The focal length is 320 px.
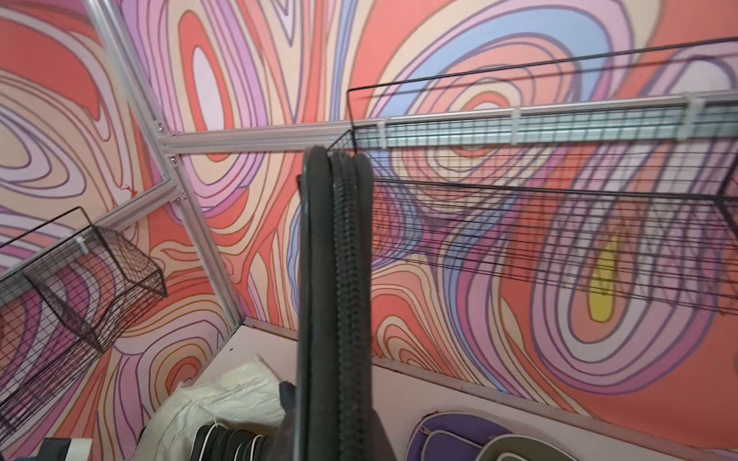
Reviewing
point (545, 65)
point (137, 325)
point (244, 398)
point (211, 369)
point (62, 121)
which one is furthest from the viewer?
point (211, 369)

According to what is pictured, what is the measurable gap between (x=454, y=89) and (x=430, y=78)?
32 millimetres

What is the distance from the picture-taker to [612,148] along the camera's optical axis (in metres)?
0.401

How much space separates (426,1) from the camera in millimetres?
391

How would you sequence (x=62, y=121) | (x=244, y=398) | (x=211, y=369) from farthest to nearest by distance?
1. (x=211, y=369)
2. (x=62, y=121)
3. (x=244, y=398)

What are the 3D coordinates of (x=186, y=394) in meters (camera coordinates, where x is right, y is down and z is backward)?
(-0.249, 0.209, -0.400)

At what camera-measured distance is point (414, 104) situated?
0.446m

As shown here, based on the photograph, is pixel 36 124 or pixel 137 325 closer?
pixel 36 124

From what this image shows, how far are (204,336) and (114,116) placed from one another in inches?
19.51

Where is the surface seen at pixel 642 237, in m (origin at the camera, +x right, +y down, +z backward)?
(0.321, 0.010, -0.432)

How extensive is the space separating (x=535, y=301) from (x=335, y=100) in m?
0.410

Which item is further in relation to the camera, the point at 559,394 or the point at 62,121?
the point at 559,394

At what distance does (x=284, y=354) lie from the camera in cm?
71.8

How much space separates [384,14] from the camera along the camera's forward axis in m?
0.409

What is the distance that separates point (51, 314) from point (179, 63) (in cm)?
44.8

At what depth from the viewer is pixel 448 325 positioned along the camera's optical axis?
0.601m

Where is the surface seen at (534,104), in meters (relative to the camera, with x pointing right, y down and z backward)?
(0.183, -0.132, -0.402)

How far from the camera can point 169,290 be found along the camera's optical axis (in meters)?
0.655

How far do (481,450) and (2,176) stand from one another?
78.3 cm

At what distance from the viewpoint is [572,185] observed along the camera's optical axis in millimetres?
431

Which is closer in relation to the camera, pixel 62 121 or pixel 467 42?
pixel 467 42

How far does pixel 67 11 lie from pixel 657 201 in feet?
2.806

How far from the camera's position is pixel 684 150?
0.382 metres
